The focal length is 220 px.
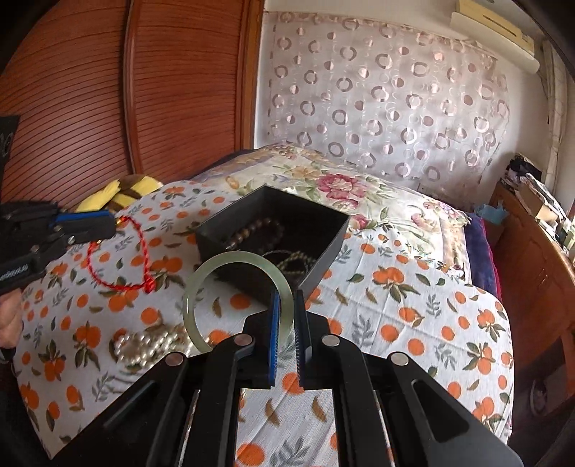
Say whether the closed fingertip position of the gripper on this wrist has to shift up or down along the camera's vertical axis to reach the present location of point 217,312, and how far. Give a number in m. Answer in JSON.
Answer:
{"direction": "down", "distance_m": 0.034}

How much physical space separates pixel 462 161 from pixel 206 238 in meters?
2.114

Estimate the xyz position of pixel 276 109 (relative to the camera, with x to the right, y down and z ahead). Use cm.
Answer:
(-10.4, -134.5, 195.0)

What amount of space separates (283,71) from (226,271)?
222.7 centimetres

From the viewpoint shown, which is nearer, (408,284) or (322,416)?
(322,416)

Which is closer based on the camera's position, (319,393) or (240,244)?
(319,393)

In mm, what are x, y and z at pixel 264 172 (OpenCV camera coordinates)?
(-109, -349, 1067)

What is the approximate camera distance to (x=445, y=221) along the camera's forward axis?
93.0 cm

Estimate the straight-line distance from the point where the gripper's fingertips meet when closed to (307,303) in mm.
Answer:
101

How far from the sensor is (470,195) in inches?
58.22

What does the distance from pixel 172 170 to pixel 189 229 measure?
80.7 cm

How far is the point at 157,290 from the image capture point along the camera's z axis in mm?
218

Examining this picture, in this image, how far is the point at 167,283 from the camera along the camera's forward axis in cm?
22.6

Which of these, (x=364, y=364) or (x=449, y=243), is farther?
(x=449, y=243)

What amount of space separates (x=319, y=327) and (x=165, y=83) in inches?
41.46

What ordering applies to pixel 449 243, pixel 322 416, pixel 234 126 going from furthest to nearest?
pixel 234 126
pixel 449 243
pixel 322 416

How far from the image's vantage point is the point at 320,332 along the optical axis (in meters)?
0.087

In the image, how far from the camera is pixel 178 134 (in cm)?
86.6

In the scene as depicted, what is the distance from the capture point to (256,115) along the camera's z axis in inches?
81.22

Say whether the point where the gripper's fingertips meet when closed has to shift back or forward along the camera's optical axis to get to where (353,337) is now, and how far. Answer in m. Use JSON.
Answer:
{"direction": "forward", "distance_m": 0.065}

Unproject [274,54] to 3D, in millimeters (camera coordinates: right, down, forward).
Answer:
(-122, -1851, 1586)

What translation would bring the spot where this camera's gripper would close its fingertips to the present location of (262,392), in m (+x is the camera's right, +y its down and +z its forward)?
(-0.020, 0.086, 0.020)

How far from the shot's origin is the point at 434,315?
211 mm

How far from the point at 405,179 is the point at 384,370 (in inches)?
82.80

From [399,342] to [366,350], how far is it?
3.8cm

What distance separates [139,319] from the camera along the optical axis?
18.5 cm

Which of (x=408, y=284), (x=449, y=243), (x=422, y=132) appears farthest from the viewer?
(x=422, y=132)
